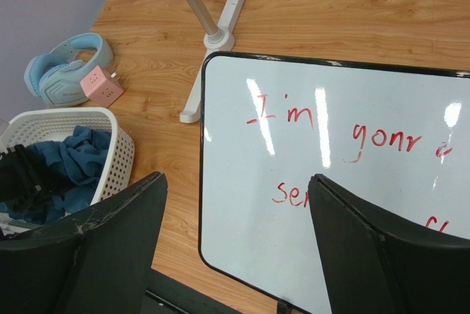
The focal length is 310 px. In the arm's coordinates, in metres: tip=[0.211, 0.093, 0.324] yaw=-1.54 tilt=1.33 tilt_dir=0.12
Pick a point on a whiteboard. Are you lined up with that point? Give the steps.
Whiteboard: pixel (421, 135)
Going straight down, the gripper lands at: (321, 243)
Error right in the image: about 0.115 m
Error up in the image: about 0.066 m
Image right, in the arm's axes = (cos(yaw), sin(yaw)) = (cos(-1.54), sin(-1.54)) = (0.031, -1.000)
Image up, in the arm's axes = (-sin(yaw), cos(yaw)) = (1.000, 0.031)
Move = error right * image right + error up * image up = 0.115 * (0.031, -1.000) + 0.066 * (1.000, 0.031) = (0.070, -0.113) m
Target = tip + move = (0.211, 0.093) + (0.070, -0.113) = (0.281, -0.020) m
Length of the move = sqrt(0.070^2 + (-0.113)^2) = 0.133 m
Lined up (within 0.02 m)? 0.133 >= 0.02, so no
